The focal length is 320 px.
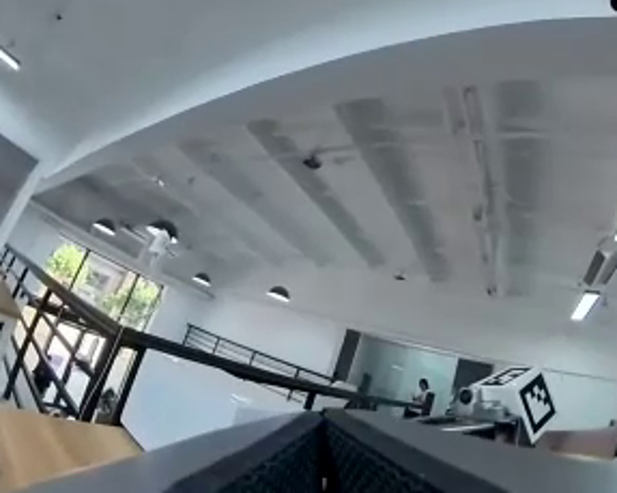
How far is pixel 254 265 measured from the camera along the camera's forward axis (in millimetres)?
7741

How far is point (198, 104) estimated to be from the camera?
1.601 m

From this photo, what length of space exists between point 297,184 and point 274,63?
3409mm

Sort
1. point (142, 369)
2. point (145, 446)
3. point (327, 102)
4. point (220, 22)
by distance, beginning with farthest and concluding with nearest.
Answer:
point (220, 22) → point (327, 102) → point (142, 369) → point (145, 446)

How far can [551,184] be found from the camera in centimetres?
279.8

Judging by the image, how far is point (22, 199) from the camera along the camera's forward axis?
12.631 ft

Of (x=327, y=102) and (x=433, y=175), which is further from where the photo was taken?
(x=433, y=175)

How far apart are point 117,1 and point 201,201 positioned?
13.056 feet

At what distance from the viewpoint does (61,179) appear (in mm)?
3734

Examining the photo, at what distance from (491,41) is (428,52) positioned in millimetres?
200

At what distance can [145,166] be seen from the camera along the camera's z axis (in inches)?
219.95

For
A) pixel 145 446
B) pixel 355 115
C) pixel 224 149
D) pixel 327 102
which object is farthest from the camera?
pixel 224 149

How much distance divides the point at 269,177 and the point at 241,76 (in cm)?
362.0

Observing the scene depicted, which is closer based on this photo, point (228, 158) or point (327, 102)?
point (327, 102)

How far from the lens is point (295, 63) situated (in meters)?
1.245

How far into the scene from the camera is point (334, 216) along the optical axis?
534.3cm

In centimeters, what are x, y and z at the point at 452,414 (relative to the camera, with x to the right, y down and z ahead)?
(17.5, 20.5, 35.1)

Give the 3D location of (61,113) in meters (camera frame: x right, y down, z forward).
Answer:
(-3.839, -2.067, 4.151)

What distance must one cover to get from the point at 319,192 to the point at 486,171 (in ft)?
8.713

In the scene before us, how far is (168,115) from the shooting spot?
182.9 centimetres

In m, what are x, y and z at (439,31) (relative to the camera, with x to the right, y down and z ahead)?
(0.407, -0.673, 0.865)

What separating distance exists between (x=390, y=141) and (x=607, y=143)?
2102 millimetres

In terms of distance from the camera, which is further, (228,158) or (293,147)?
(228,158)
